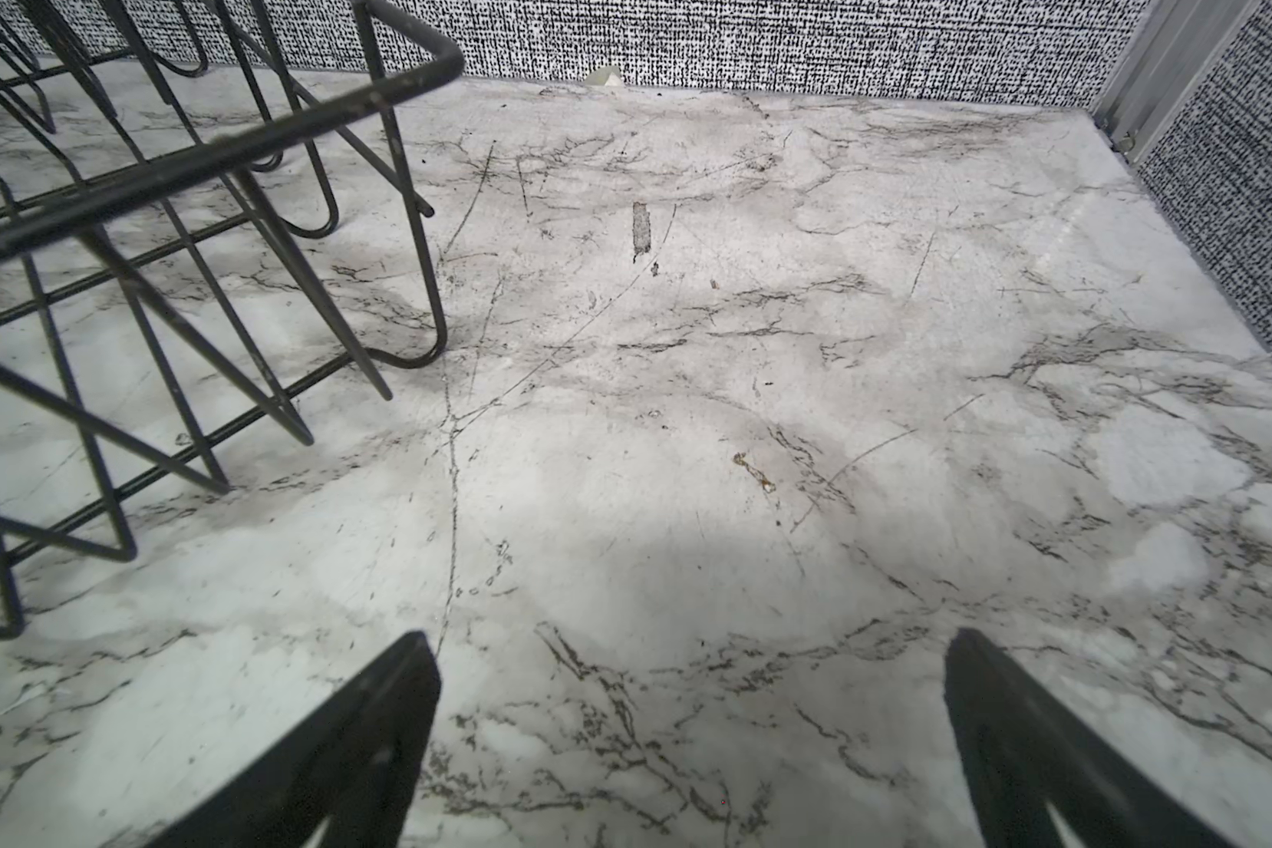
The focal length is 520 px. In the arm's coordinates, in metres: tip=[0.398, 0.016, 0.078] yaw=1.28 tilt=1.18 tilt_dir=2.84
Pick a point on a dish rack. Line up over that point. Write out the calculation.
Dish rack: pixel (199, 168)
Where the gripper would land: (676, 724)
Offset right in the picture ≈ -0.087 m
Offset up in the picture ≈ 0.064 m
Picture right, in the arm's axes = (cos(yaw), sin(yaw)) = (cos(1.28), sin(1.28)) = (0.287, 0.958)
Picture up, in the arm's axes = (-sin(yaw), cos(yaw)) = (-0.958, 0.287)
Move = offset right × picture right + offset up × picture up = -0.087 × (0.287, 0.958) + 0.064 × (-0.958, 0.287) = (-0.086, -0.065) m
Goal = tip + move = (0.398, 0.016) + (-0.086, -0.065) = (0.312, -0.049) m
Length of the move = √((-0.086)² + (-0.065)²) = 0.108 m
Lined up to begin with (within 0.02 m)? 0.108 ≥ 0.02, so no
